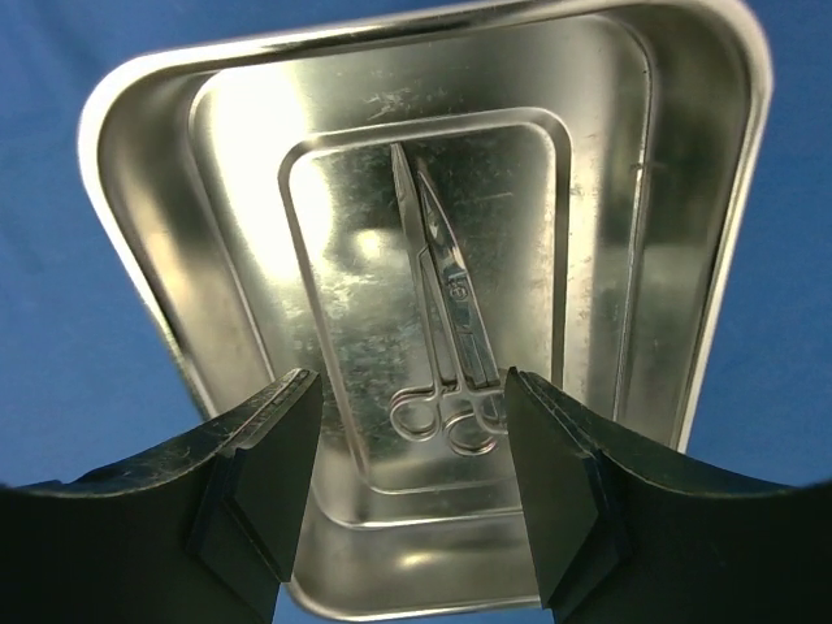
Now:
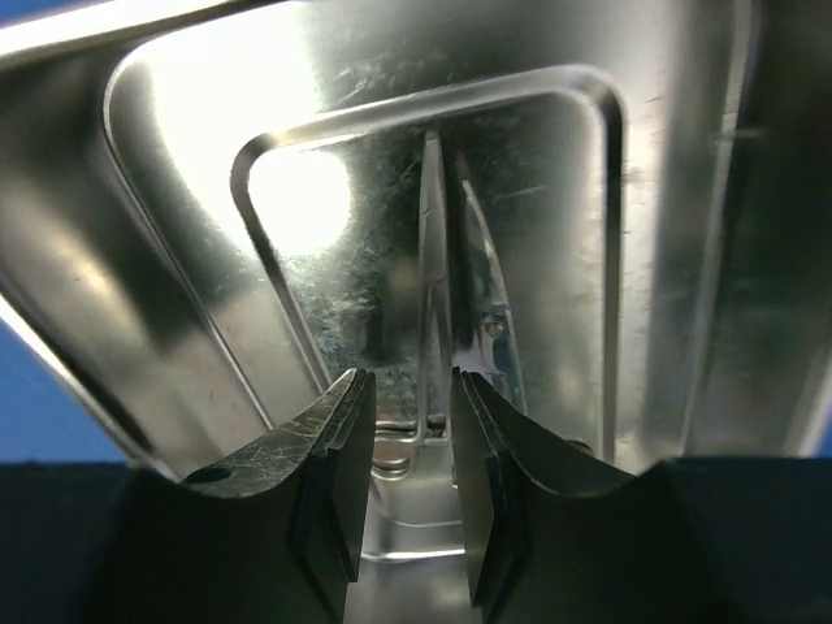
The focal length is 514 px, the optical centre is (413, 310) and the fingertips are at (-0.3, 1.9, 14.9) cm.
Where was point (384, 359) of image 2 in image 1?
[379, 328]
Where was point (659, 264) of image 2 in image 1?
[596, 260]
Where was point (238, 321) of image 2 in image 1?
[263, 290]
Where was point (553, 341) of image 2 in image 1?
[514, 318]
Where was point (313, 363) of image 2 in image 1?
[321, 329]
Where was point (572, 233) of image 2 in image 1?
[531, 230]
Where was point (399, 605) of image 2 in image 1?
[372, 567]
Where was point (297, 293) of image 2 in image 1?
[316, 267]
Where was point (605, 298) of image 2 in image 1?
[554, 284]
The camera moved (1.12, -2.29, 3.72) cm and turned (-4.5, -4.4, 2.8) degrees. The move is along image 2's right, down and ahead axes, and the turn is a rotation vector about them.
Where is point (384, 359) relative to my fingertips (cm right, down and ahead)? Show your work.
Same point in image 1: (379, 328)
Lens distortion: small
Without the rotation = (379, 328) rotated by (4.5, 4.4, -2.8) degrees = (418, 288)
Parallax in y = 288 - 359 = -71 px
Pixels from centre = 288 - 310 = -22 px
Depth = (focal length * move down - pixels from centre * move ahead) / parallax = (514 * (-2.29) - (-22) * 3.72) / (-71) = (-1177.06 - (-81.84)) / (-71) = -1095.22 / (-71) = 15.4 cm
Right of the camera = (x - centre x) * depth / focal length = (384 - 413) * 15.4 / 514 = -0.9 cm
Down from the camera = (y - centre y) * depth / focal length = (359 - 310) * 15.4 / 514 = 1.5 cm
From the fingertips = (right, down, depth) - fingertips = (-0.9, 1.5, 15.4) - (-0.3, 1.9, 14.9) = (-0.6, -0.4, 0.5) cm
Between the fingers? maybe
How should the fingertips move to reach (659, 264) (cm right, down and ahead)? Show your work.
Same point in image 1: (596, 260)
Lens distortion: small
Without the rotation = (596, 260) rotated by (4.5, 4.4, -2.8) degrees = (640, 206)
Parallax in y = 206 - 264 = -58 px
Pixels from centre = 206 - 310 = -104 px
Depth = (focal length * move down - pixels from centre * move ahead) / parallax = (514 * (-2.29) - (-104) * 3.72) / (-58) = (-1177.06 - (-386.88)) / (-58) = -790.18 / (-58) = 13.6 cm
Right of the camera = (x - centre x) * depth / focal length = (659 - 413) * 13.6 / 514 = 6.5 cm
Down from the camera = (y - centre y) * depth / focal length = (264 - 310) * 13.6 / 514 = -1.2 cm
From the fingertips = (right, down, depth) - fingertips = (6.5, -1.2, 13.6) - (-0.3, 1.9, 14.9) = (6.8, -3.1, -1.3) cm
Between the fingers? no
